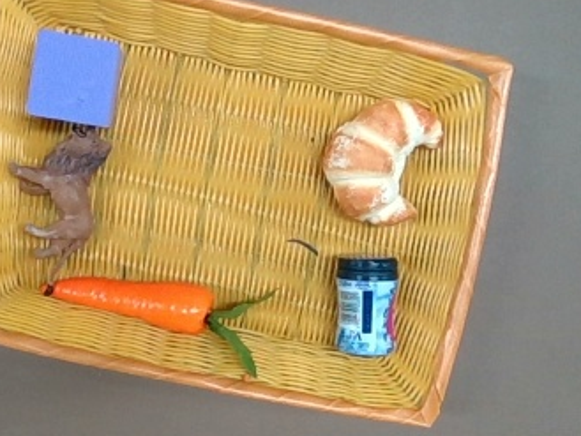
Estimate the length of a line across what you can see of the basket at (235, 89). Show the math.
Actual size ≈ 28.9 cm
Opposite edges: (177, 382), (254, 3)
Size in the image = sqrt((254 - 177)^2 + (382 - 3)^2) = 387 px
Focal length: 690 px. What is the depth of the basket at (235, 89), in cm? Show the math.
Distance = focal length * actual size / size in the image = 690 * 28.9 / 387 = 51.5 cm
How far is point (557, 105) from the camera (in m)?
0.564
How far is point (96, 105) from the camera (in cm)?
49.2
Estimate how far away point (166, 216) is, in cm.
57.5
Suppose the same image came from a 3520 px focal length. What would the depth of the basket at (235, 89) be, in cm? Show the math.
Distance = focal length * actual size / size in the image = 3520 * 28.9 / 387 = 262.9 cm
